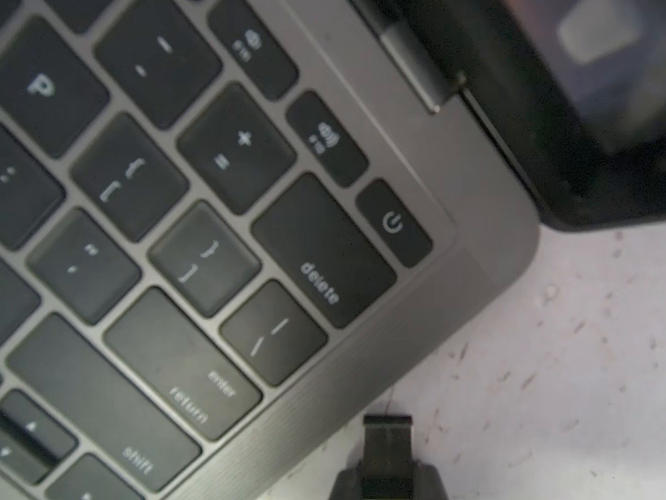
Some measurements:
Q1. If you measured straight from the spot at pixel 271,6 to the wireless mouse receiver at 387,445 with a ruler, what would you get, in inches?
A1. ~3in

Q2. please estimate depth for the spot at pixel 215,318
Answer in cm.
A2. Somewhere near 8cm.

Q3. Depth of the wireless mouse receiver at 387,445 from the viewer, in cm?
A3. Looks like 9cm.

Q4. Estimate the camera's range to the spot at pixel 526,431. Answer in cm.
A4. Close to 9cm.

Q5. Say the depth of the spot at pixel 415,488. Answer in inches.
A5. Approximately 3in.

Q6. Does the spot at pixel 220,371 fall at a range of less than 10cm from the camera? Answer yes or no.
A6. yes

